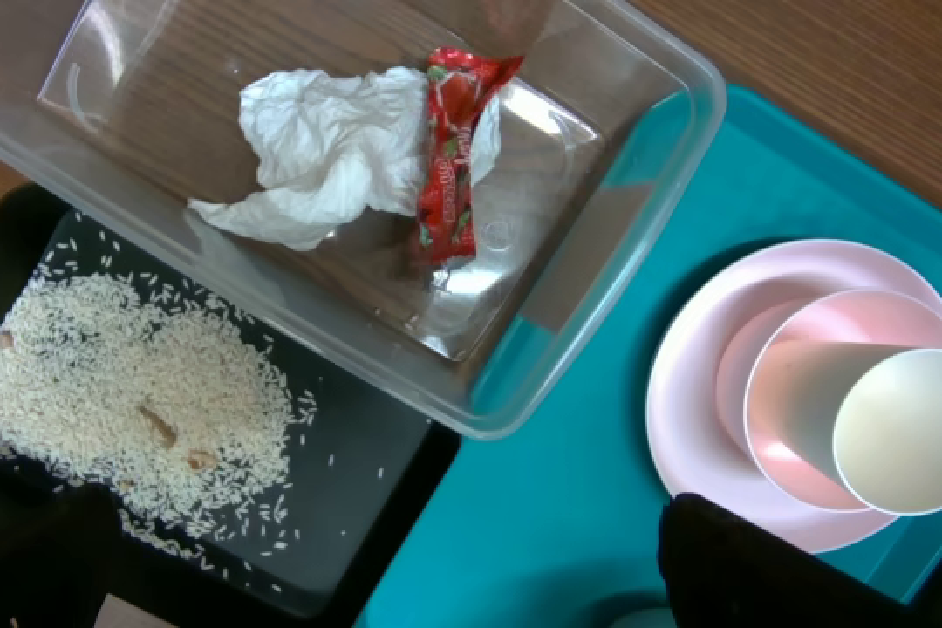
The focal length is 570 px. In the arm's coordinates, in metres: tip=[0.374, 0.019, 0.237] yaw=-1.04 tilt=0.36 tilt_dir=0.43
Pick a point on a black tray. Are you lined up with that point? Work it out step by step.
Black tray: at (368, 430)
Where the gripper would land: (377, 356)
Gap right in the picture ≈ -0.004 m
Gap up in the picture ≈ -0.059 m
Picture right, in the arm's axes = (cos(yaw), sin(yaw)) = (cos(-1.04), sin(-1.04)) = (0.506, -0.862)
Picture up, in the arm's axes = (-sin(yaw), cos(yaw)) = (0.862, 0.506)
Move = gap right × picture right + gap up × picture up = -0.004 × (0.506, -0.862) + (-0.059) × (0.862, 0.506) = (-0.053, -0.026) m
Target = tip + move = (0.374, 0.019) + (-0.053, -0.026) = (0.321, -0.007) m
Length of the move = √((-0.053)² + (-0.026)²) = 0.059 m
Lined up (within 0.02 m)? 0.059 ≥ 0.02, so no
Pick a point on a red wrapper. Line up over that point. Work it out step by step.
Red wrapper: at (466, 75)
Where the gripper would land: (377, 356)
Gap right in the picture ≈ 0.047 m
Gap up in the picture ≈ 0.141 m
Picture right, in the arm's axes = (cos(yaw), sin(yaw)) = (cos(-1.04), sin(-1.04)) = (0.506, -0.862)
Picture up, in the arm's axes = (-sin(yaw), cos(yaw)) = (0.862, 0.506)
Move = gap right × picture right + gap up × picture up = 0.047 × (0.506, -0.862) + 0.141 × (0.862, 0.506) = (0.145, 0.031) m
Target = tip + move = (0.374, 0.019) + (0.145, 0.031) = (0.519, 0.050) m
Length of the move = √(0.145² + 0.031²) = 0.148 m
Lined up before the move (within 0.02 m)? 0.148 ≥ 0.02, so no
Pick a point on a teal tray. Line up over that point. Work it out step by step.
Teal tray: at (532, 543)
Where the gripper would land: (377, 356)
Gap right in the picture ≈ 0.100 m
Gap up in the picture ≈ -0.133 m
Picture right, in the arm's axes = (cos(yaw), sin(yaw)) = (cos(-1.04), sin(-1.04)) = (0.506, -0.862)
Picture up, in the arm's axes = (-sin(yaw), cos(yaw)) = (0.862, 0.506)
Move = gap right × picture right + gap up × picture up = 0.100 × (0.506, -0.862) + (-0.133) × (0.862, 0.506) = (-0.064, -0.153) m
Target = tip + move = (0.374, 0.019) + (-0.064, -0.153) = (0.310, -0.134) m
Length of the move = √((-0.064)² + (-0.153)²) = 0.166 m
Lined up before the move (within 0.02 m)? 0.166 ≥ 0.02, so no
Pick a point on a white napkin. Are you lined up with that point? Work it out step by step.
White napkin: at (334, 129)
Where the gripper would land: (377, 356)
Gap right in the picture ≈ -0.022 m
Gap up in the picture ≈ 0.107 m
Picture right, in the arm's axes = (cos(yaw), sin(yaw)) = (cos(-1.04), sin(-1.04)) = (0.506, -0.862)
Picture up, in the arm's axes = (-sin(yaw), cos(yaw)) = (0.862, 0.506)
Move = gap right × picture right + gap up × picture up = -0.022 × (0.506, -0.862) + 0.107 × (0.862, 0.506) = (0.081, 0.073) m
Target = tip + move = (0.374, 0.019) + (0.081, 0.073) = (0.455, 0.092) m
Length of the move = √(0.081² + 0.073²) = 0.109 m
Lined up (within 0.02 m)? 0.109 ≥ 0.02, so no
